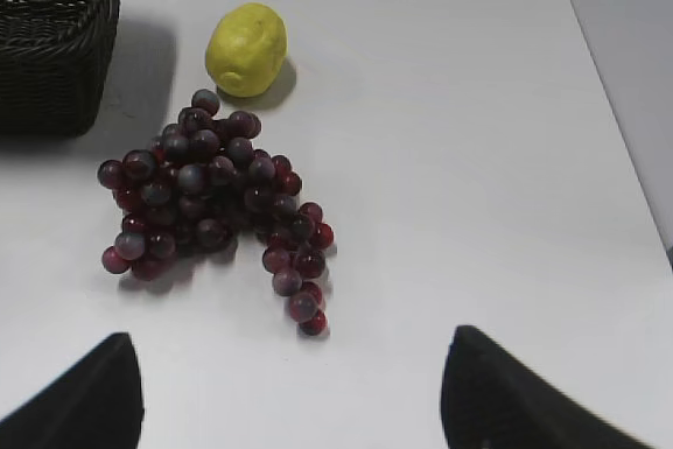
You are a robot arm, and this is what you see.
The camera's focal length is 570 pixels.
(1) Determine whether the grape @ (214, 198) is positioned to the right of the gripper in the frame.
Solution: nope
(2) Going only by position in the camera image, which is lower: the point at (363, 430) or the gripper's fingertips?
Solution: the point at (363, 430)
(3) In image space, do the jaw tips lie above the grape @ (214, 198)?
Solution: nope
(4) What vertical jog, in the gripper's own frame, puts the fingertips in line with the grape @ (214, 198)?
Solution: down by 56 mm
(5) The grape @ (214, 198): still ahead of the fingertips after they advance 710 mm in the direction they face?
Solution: nope
